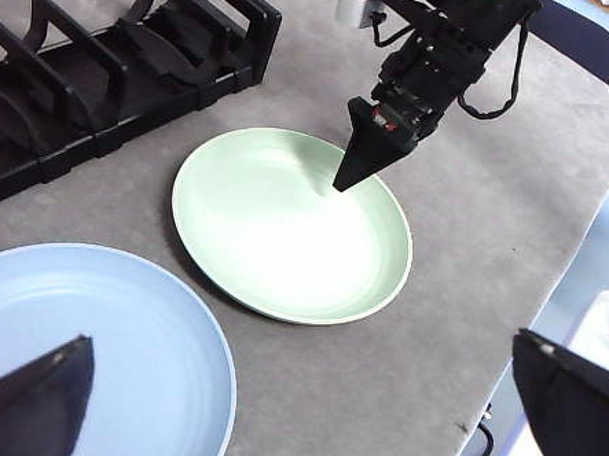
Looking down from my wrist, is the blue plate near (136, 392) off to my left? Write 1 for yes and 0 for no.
1
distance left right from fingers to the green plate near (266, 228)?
32 millimetres left or so.
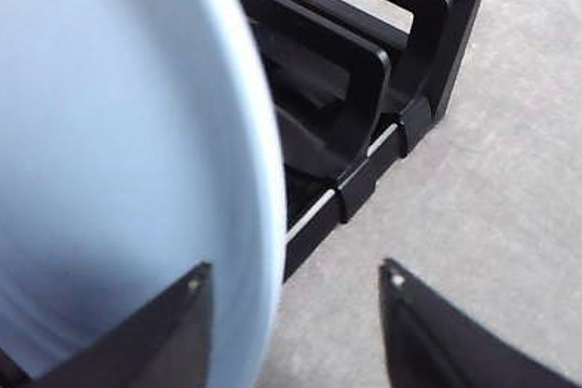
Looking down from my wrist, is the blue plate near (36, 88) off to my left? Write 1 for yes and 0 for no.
1
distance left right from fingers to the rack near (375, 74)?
31 millimetres right or so.
